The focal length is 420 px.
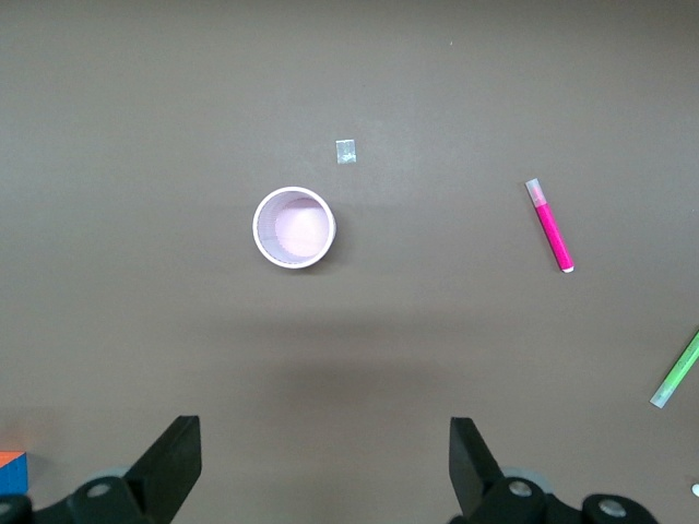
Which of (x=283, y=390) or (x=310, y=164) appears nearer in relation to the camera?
(x=310, y=164)

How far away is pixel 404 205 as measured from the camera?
556 mm

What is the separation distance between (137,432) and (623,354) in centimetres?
69.2

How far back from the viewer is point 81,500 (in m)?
0.10

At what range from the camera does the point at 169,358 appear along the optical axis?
0.59m

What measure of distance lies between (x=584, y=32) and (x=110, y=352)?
0.76 meters

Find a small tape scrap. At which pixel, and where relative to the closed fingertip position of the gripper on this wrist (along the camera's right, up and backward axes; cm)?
(346, 153), offset (0.2, 20.9, -38.5)

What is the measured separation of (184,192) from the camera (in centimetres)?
56.2

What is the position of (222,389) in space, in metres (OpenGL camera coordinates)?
(-0.184, -0.173, -0.596)

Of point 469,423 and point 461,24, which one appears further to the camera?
point 461,24

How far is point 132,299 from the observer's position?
583 mm

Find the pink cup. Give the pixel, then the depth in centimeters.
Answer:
(294, 228), 55.3 centimeters

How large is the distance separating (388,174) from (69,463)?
0.62 m

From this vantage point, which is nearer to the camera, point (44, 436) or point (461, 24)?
point (461, 24)

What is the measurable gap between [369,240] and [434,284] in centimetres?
10.4

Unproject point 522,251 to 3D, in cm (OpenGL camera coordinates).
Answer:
(22.4, 2.0, -55.8)

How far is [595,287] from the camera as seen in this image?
0.56 metres

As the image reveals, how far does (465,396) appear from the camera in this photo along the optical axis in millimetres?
587

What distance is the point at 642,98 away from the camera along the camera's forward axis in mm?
529
